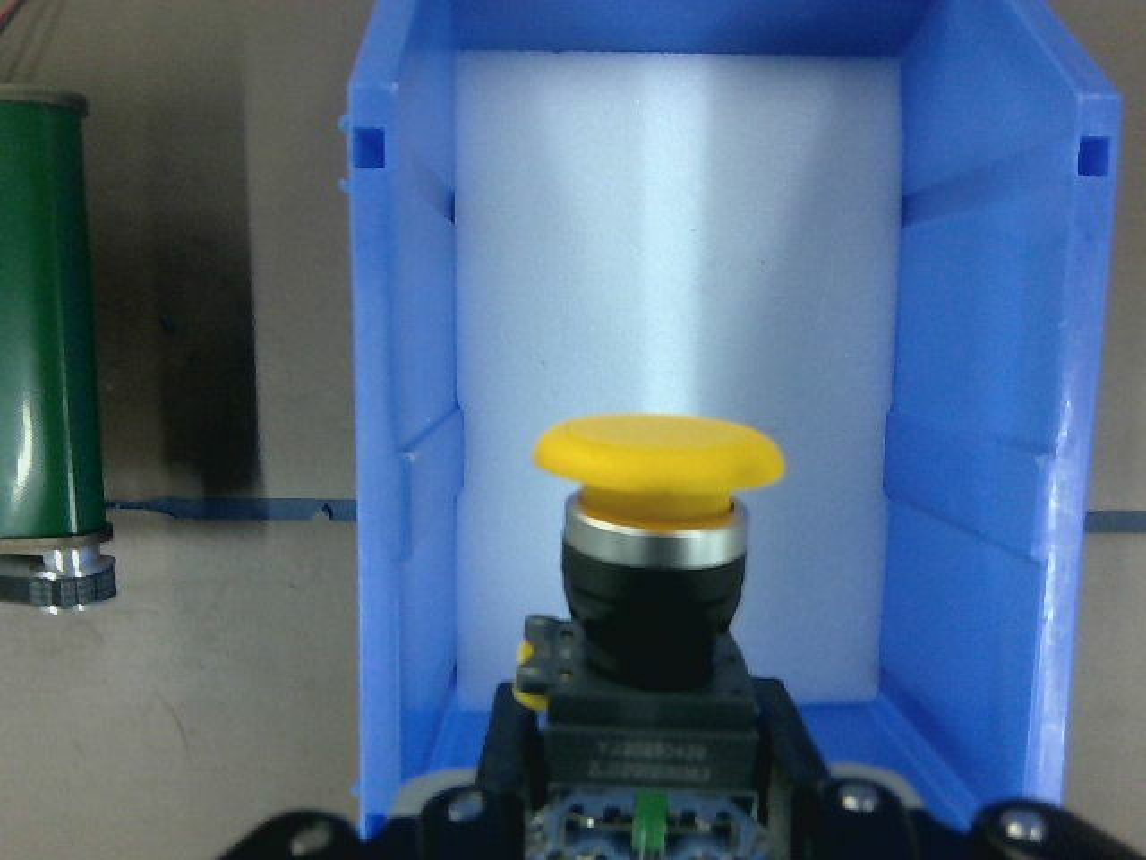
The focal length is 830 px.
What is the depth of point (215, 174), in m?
0.35
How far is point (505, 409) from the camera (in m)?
0.33
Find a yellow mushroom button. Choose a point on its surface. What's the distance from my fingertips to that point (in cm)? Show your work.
Where the fingertips would meet: at (637, 730), depth ≈ 16.0 cm
Yellow mushroom button: at (647, 470), depth ≈ 13.7 cm
Ahead = object depth − fingertip depth = 13.7 − 16.0 = -2.3 cm
Right of the fingertips ≈ 0.0 cm
Down from the fingertips ≈ -5.1 cm
Distance = √(ahead² + right² + down²) = √((-2.3)² + 0.0² + (-5.1)²) = 5.6 cm
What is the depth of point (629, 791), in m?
0.12
